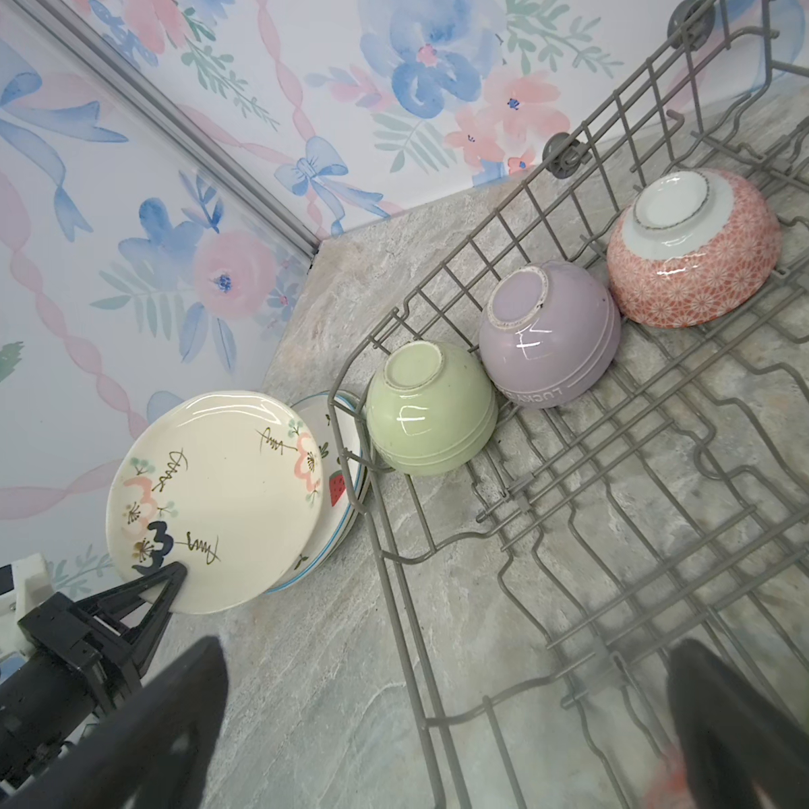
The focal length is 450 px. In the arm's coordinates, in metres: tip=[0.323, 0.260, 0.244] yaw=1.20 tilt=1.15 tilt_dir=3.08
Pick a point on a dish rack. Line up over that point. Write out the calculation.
Dish rack: pixel (781, 490)
Where the gripper would land: (674, 699)
Gap right in the image ≈ 0.084 m
Gap up in the image ≈ 0.093 m
Image right, in the arm's axes = (cos(yaw), sin(yaw)) = (cos(1.20), sin(1.20)) = (0.362, 0.932)
Image up, in the arm's axes = (-sin(yaw), cos(yaw)) = (-0.932, 0.362)
Move = gap right × image right + gap up × image up = 0.084 × (0.362, 0.932) + 0.093 × (-0.932, 0.362) = (-0.056, 0.112) m
Target = tip + move = (0.323, 0.260) + (-0.056, 0.112) = (0.267, 0.372) m
Distance to move = √((-0.056)² + 0.112²) = 0.125 m
Lined up before the move (within 0.02 m)? 0.125 ≥ 0.02, so no
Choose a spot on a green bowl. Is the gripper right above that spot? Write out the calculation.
Green bowl: pixel (430, 400)
Where the gripper would land: (674, 699)
Gap right in the image ≈ -0.107 m
Gap up in the image ≈ 0.182 m
Image right, in the arm's axes = (cos(yaw), sin(yaw)) = (cos(1.20), sin(1.20)) = (0.362, 0.932)
Image up, in the arm's axes = (-sin(yaw), cos(yaw)) = (-0.932, 0.362)
Move = gap right × image right + gap up × image up = -0.107 × (0.362, 0.932) + 0.182 × (-0.932, 0.362) = (-0.208, -0.034) m
Target = tip + move = (0.323, 0.260) + (-0.208, -0.034) = (0.115, 0.226) m
Distance to move = √((-0.208)² + (-0.034)²) = 0.211 m
Lined up (within 0.02 m)? 0.211 ≥ 0.02, so no
